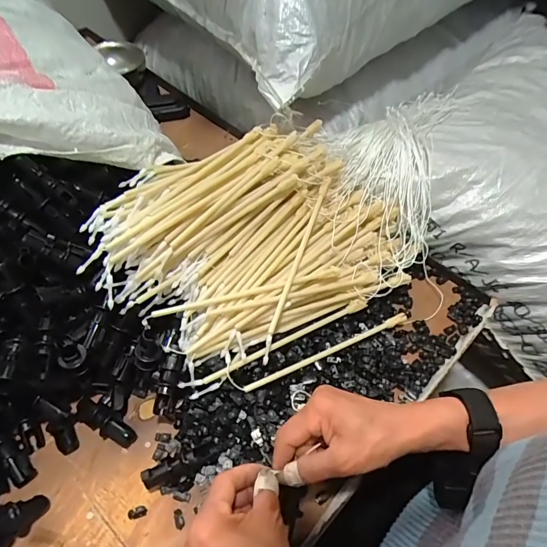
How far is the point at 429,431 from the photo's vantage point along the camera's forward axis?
1.014 feet

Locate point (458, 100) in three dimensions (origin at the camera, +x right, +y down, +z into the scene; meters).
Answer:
(0.283, -0.264, 0.613)

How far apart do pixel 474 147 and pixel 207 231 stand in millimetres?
361

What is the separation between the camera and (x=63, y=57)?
0.502m

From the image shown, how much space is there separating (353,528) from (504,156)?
1.550 feet

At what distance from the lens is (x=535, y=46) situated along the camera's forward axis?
0.718 meters

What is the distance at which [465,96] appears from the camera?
620 millimetres

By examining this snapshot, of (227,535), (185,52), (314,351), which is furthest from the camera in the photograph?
(185,52)

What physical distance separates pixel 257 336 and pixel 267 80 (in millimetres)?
295

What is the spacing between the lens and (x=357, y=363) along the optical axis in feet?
1.415

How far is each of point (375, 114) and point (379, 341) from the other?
426 mm

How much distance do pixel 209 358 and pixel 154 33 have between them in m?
0.699

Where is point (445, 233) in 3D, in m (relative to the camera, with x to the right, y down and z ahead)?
(0.224, -0.052, 0.522)

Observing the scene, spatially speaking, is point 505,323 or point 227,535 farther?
point 505,323

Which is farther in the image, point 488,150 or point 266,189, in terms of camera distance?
point 488,150

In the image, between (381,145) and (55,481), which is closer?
(55,481)

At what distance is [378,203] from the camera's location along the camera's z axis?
48.6 cm

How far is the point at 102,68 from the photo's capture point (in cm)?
53.6

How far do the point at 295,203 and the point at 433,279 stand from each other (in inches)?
8.09

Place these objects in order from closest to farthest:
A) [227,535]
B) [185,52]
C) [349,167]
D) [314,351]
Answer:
[227,535] < [314,351] < [349,167] < [185,52]

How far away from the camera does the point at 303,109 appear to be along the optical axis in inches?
22.19

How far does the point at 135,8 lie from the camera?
792 mm

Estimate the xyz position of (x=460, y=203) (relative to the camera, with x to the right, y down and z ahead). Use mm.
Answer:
(236, -89, 507)
